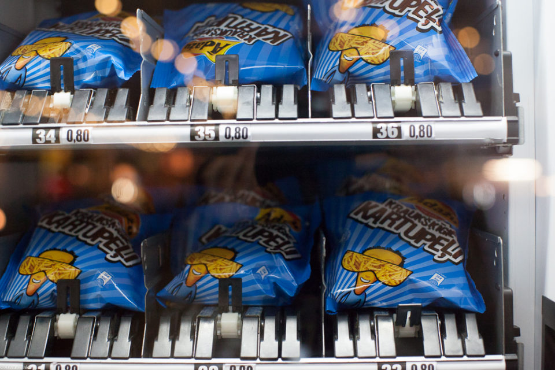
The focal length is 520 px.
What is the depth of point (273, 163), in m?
0.583
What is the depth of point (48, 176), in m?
0.565
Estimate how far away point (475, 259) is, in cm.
48.1
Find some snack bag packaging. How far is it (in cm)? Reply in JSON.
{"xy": [243, 252], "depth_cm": 46.7}
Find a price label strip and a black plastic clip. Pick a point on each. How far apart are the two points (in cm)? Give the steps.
Price label strip: at (62, 135), depth ≈ 40.2 cm
Black plastic clip: at (58, 74), depth ≈ 43.4 cm
Gap across the image ≈ 5.6 cm
Depth gap = 43.4 − 40.2 = 3.2 cm
Total distance = √(gap across the image² + depth gap²) = √(5.6² + 3.2²) = 6.4 cm
